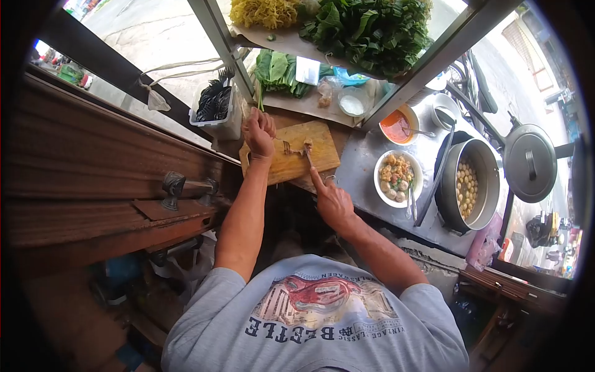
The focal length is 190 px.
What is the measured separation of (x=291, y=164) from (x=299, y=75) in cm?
26.7

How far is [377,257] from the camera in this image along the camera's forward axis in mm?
352

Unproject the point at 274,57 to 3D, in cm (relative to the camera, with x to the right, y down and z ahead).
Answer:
(-6.2, -36.7, 47.9)

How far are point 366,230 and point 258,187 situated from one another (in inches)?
9.90

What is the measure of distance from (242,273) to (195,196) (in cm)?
20.0

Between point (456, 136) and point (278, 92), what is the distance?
628 mm

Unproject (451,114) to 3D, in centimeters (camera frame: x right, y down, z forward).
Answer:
(54.1, -23.2, 46.7)

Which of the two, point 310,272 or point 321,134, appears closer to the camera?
point 310,272

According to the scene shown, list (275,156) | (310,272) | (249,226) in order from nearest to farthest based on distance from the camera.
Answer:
(249,226), (310,272), (275,156)

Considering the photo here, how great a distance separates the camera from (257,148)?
0.379 metres

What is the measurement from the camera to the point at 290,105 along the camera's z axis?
542mm

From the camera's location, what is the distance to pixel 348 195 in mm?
460

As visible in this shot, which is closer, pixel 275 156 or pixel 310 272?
pixel 310 272

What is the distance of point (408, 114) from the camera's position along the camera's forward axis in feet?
1.671

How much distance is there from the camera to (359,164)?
56.3cm

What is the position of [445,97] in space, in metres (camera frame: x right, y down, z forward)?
(0.599, -0.332, 0.530)

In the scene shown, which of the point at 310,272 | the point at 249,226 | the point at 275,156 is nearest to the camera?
the point at 249,226

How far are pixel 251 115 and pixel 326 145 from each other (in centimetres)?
26.0

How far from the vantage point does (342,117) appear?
0.544 m

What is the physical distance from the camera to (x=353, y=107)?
0.518 meters

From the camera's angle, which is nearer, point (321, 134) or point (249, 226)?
point (249, 226)

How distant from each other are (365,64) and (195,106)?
38.8 cm

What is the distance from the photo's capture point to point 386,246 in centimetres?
35.9
